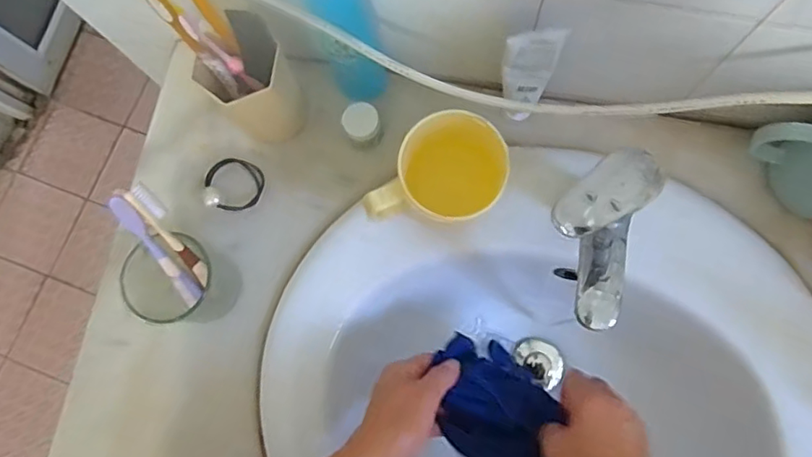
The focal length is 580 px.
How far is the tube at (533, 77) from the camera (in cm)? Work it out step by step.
Edges: (547, 28), (513, 119)
Real span ≈ 8.4 cm
Span in the image = √((547 - 513)² + (119 - 28)²) = 97 px
Distance from the camera = focal length · real span / span in the image = 580 · 8.4 / 97 = 50.2 cm
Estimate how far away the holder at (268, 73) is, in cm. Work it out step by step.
Edges: (226, 13), (303, 104)
Real span ≈ 10.7 cm
Span in the image = √((303 - 226)² + (104 - 13)²) = 119 px
Distance from the camera = focal length · real span / span in the image = 580 · 10.7 / 119 = 52.2 cm
